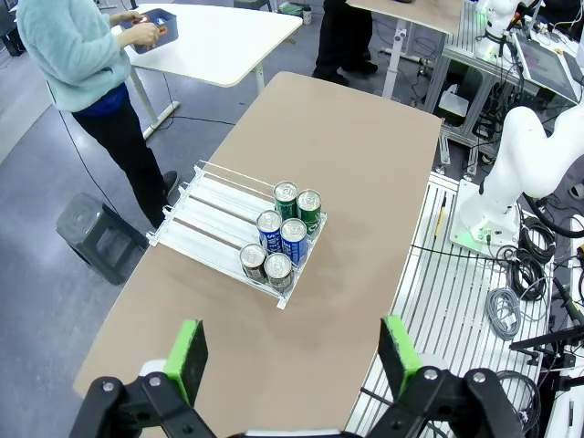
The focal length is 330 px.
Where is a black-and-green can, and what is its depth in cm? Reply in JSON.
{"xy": [308, 198], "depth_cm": 66.9}
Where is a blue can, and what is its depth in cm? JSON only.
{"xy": [295, 241], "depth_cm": 62.5}
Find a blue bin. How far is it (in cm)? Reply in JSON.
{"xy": [171, 32], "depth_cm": 120.3}
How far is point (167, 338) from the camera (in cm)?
67.0
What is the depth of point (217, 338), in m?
0.673
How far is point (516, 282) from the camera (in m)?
0.820
